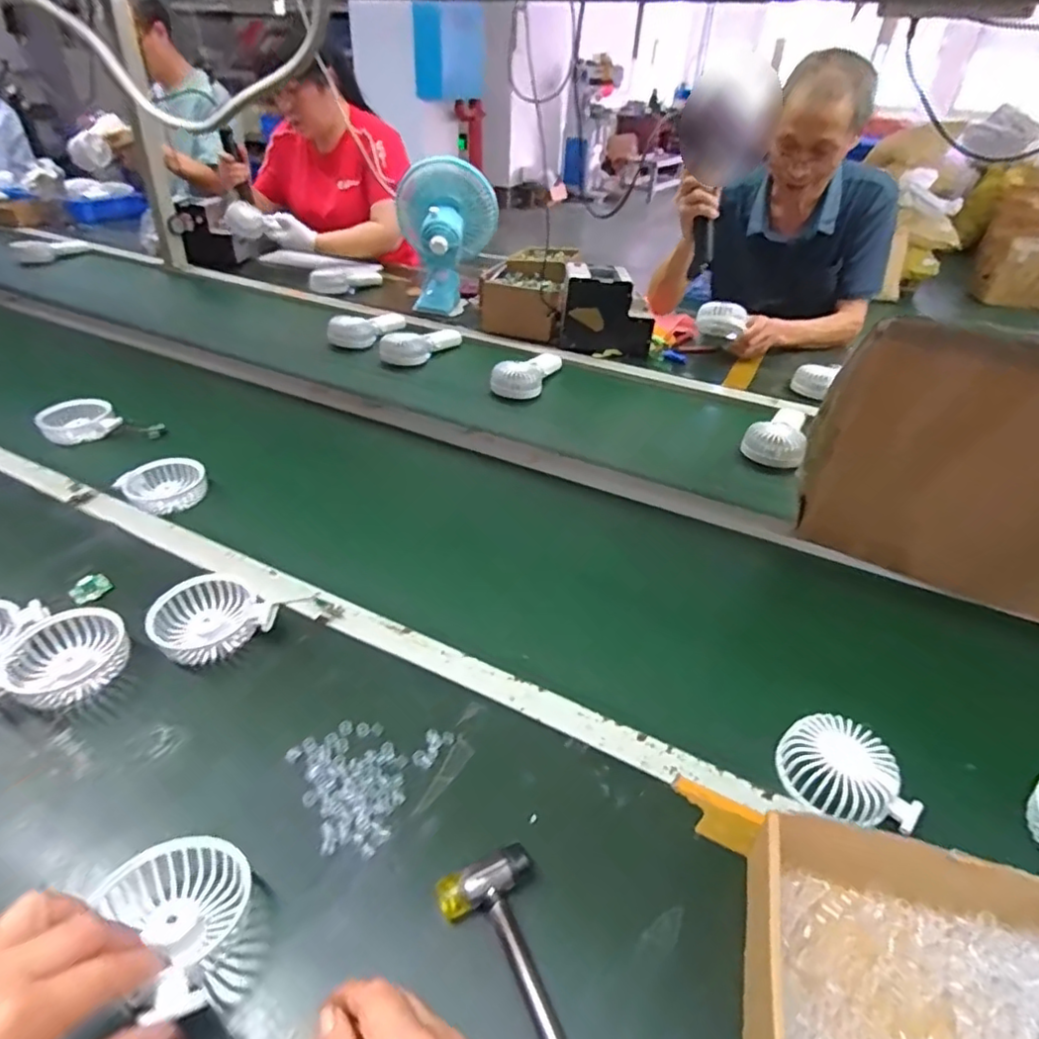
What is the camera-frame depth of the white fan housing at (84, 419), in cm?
89.5
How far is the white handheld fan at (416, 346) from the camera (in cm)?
120.7
